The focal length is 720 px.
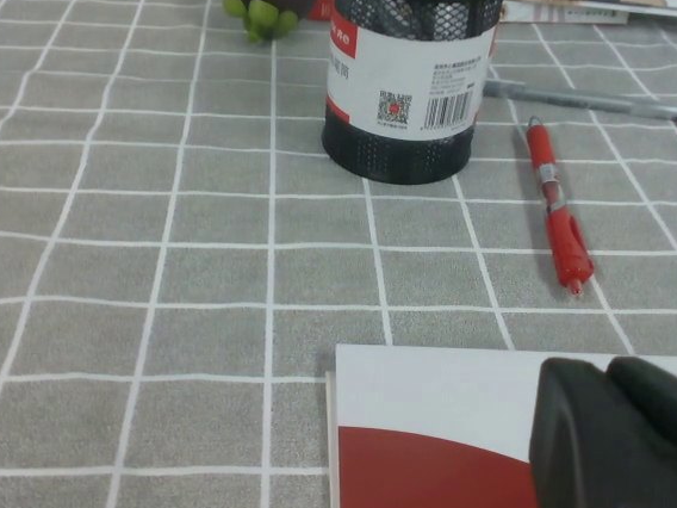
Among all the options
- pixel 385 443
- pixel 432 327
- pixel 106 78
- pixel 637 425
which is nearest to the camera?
pixel 637 425

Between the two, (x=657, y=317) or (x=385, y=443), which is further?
(x=657, y=317)

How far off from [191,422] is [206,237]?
4.04 inches

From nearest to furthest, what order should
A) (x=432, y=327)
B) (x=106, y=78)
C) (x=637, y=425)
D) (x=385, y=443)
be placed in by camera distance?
1. (x=637, y=425)
2. (x=385, y=443)
3. (x=432, y=327)
4. (x=106, y=78)

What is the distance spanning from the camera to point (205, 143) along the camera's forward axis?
393 millimetres

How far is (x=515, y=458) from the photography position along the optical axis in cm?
24.9

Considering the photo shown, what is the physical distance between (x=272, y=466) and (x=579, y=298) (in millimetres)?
157

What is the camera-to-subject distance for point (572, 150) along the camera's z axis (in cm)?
41.3

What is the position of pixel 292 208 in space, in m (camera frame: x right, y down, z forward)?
(-0.023, -0.023, 0.354)

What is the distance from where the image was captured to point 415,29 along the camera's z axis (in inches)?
12.71

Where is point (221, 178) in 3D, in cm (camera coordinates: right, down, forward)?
(-6.0, -3.9, 37.0)

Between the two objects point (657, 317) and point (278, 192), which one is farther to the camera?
point (278, 192)

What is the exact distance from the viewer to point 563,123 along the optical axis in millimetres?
436

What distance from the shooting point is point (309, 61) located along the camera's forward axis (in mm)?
475

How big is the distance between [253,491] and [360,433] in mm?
42

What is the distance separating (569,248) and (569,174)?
0.258 ft

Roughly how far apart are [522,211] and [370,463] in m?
0.173

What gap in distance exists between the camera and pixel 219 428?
0.255m

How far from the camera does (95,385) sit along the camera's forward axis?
266mm

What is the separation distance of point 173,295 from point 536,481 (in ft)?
0.703

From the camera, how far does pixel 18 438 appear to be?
24.7cm

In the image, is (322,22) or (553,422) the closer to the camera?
(553,422)

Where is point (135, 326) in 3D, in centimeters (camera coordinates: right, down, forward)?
(-8.2, 2.9, 28.9)
